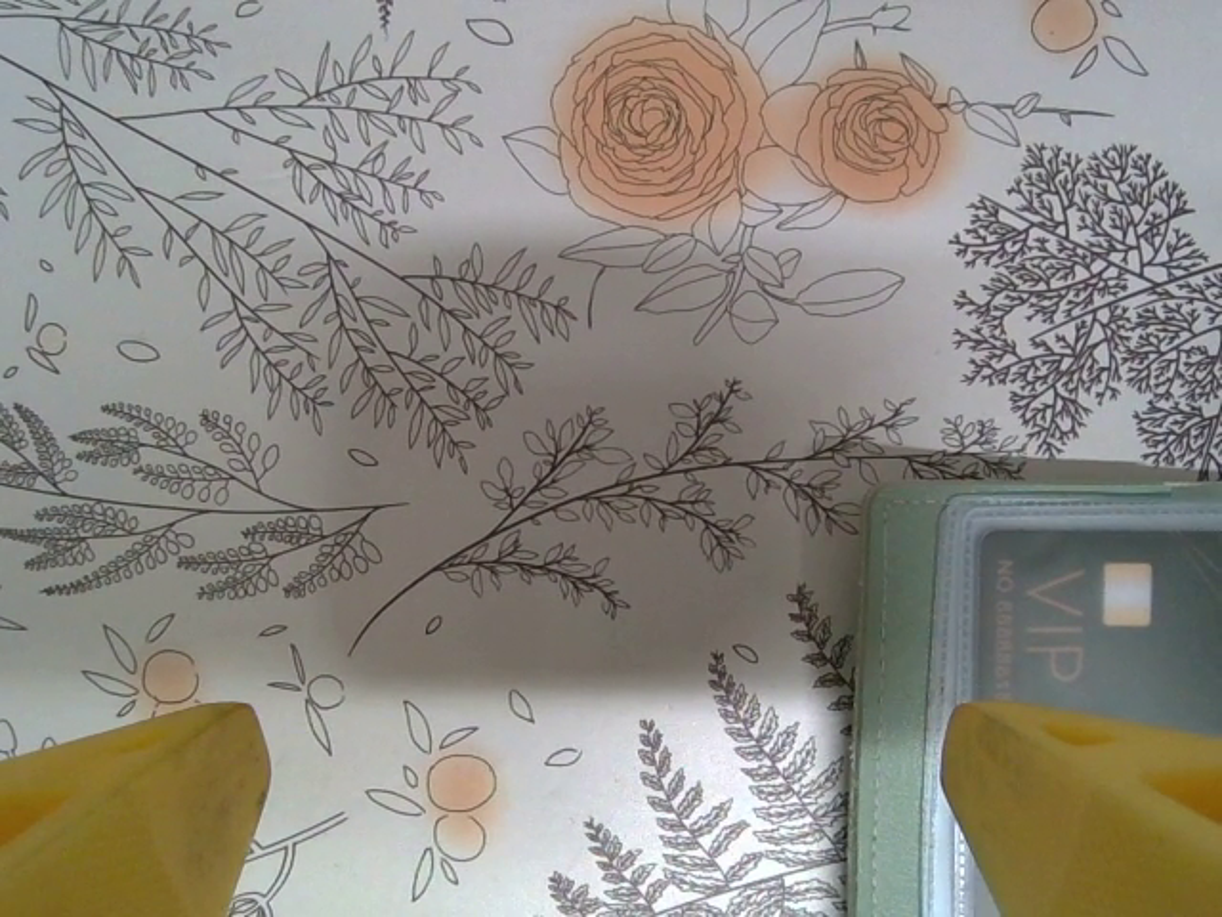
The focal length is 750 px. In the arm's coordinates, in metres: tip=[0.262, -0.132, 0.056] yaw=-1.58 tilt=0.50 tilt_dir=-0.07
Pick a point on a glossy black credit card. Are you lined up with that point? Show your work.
Glossy black credit card: at (1100, 621)
Where the gripper would land: (622, 657)
Gap right in the image ≈ 0.085 m
Gap up in the image ≈ 0.006 m
Image right, in the arm's axes = (cos(yaw), sin(yaw)) = (cos(-1.58), sin(-1.58)) = (-0.009, -1.000)
Image up, in the arm's axes = (-sin(yaw), cos(yaw)) = (1.000, -0.009)
Move = gap right × image right + gap up × image up = 0.085 × (-0.009, -1.000) + 0.006 × (1.000, -0.009) = (0.005, -0.085) m
New position = tip + move = (0.262, -0.132) + (0.005, -0.085) = (0.267, -0.217) m
Length of the move = √(0.005² + (-0.085)²) = 0.085 m
Lined up (within 0.02 m)? 0.085 ≥ 0.02, so no
